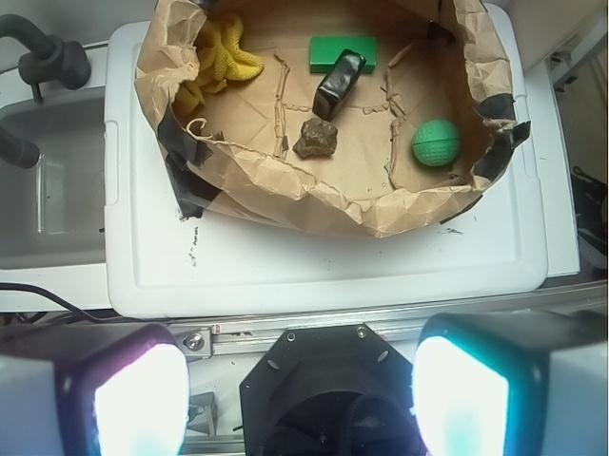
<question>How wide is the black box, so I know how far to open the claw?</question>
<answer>23 millimeters</answer>
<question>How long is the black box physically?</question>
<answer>61 millimeters</answer>
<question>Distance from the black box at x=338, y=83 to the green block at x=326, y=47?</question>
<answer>53 millimeters</answer>
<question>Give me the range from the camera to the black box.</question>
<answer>263 millimeters</answer>
